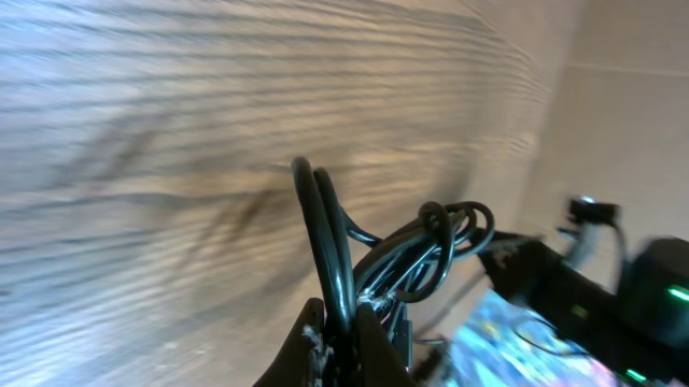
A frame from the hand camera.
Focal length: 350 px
**Question:** Estimate how far from the lens the spot at pixel column 399, row 32 is.
**Answer:** 9.2in.

**Question:** From the camera's point of view, is the spot at pixel column 247, row 156 or the spot at pixel column 87, row 51 farther away?
**Answer:** The spot at pixel column 247, row 156.

**Question:** I want to know how far the spot at pixel column 630, row 67 is from the camera.
**Answer:** 28.4in.

**Question:** distance from camera to the spot at pixel column 345, row 174?
**Answer:** 9.2in.

**Question:** What's the 3D distance the spot at pixel column 399, row 32 to the spot at pixel column 630, row 67?
**Answer:** 29.7in.

**Question:** Find the distance between the spot at pixel column 645, row 352 and the camera.
**Answer:** 10.8in.

**Question:** does the spot at pixel column 632, row 56 exceed 12in in distance from the camera
**Answer:** Yes.

**Question:** Based on this photo, what's the distance between the spot at pixel column 645, row 352 and the spot at pixel column 345, row 174?
**Answer:** 11.0in.

